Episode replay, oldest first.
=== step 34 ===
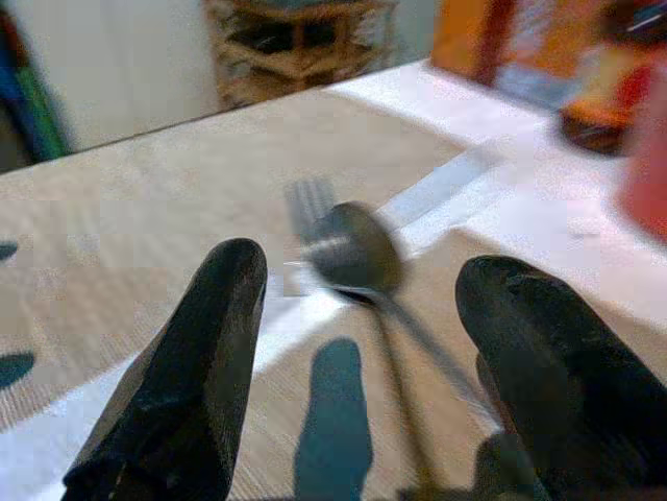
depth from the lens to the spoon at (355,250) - 18.0 cm
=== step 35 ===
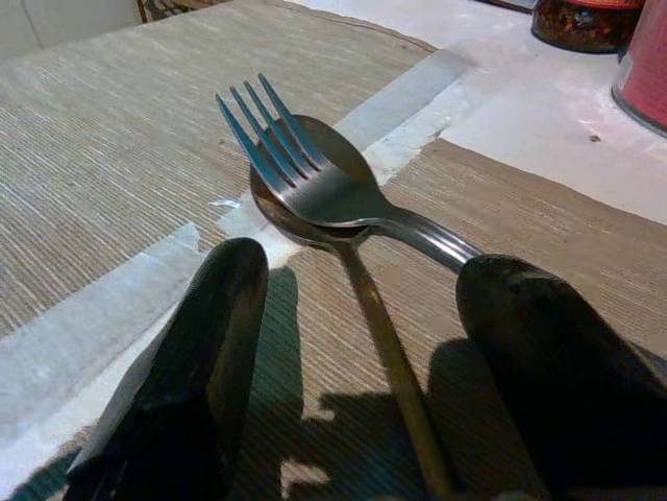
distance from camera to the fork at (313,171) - 13.7 cm
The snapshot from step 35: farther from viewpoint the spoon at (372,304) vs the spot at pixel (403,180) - the spot at pixel (403,180)
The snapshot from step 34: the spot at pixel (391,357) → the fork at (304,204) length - 10.4 cm
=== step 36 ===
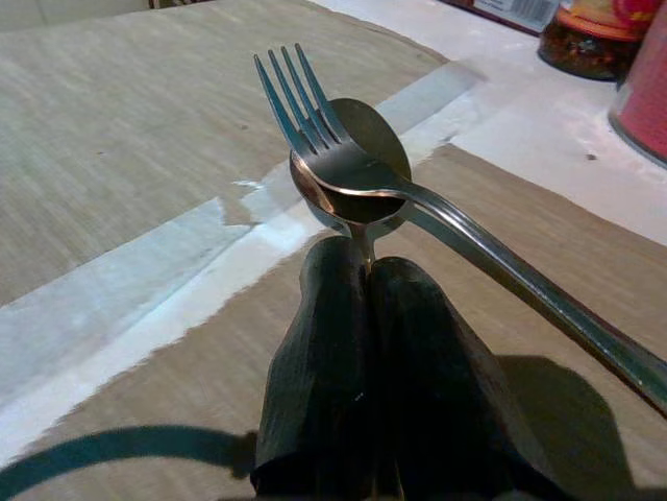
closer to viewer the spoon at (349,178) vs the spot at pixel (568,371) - the spot at pixel (568,371)
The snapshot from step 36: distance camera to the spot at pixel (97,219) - 11.8 cm
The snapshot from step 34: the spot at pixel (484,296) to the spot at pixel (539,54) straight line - 32.4 cm
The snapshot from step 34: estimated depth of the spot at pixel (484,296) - 9.0 cm
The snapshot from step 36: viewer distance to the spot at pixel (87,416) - 8.0 cm
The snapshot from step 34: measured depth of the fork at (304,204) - 22.5 cm
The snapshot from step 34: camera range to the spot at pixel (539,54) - 33.4 cm
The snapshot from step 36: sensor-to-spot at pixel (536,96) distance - 22.8 cm
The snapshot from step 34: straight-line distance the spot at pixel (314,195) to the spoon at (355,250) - 6.4 cm
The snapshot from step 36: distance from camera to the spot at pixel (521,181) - 16.1 cm
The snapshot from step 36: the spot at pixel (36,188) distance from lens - 12.3 cm
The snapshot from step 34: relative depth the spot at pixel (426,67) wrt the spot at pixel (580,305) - 35.9 cm
